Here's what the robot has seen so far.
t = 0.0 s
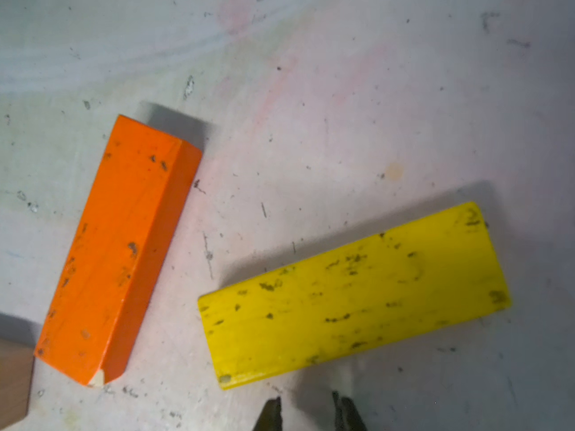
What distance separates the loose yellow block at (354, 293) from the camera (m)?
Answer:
Approximately 0.090 m
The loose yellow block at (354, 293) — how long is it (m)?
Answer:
Approximately 0.090 m
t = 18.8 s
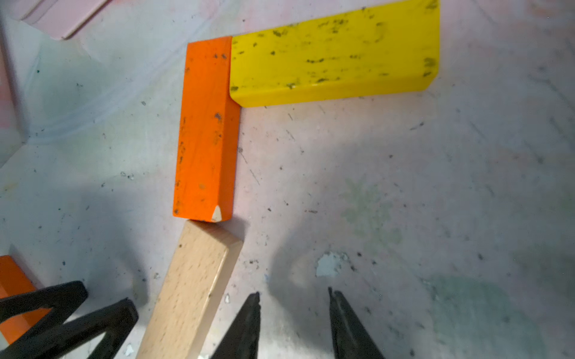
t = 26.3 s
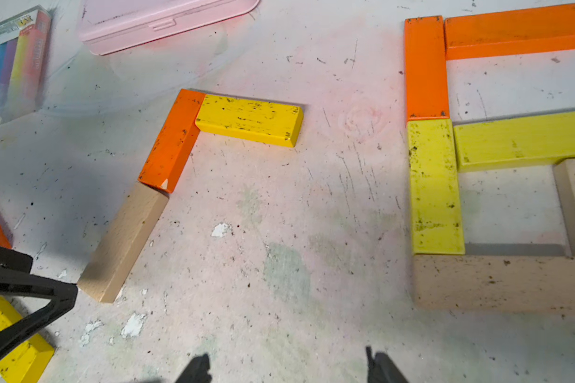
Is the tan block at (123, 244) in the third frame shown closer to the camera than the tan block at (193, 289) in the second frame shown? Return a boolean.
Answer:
False
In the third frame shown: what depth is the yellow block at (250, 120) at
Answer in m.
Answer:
Approximately 0.264 m
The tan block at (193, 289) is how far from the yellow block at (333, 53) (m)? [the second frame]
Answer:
Approximately 0.126 m
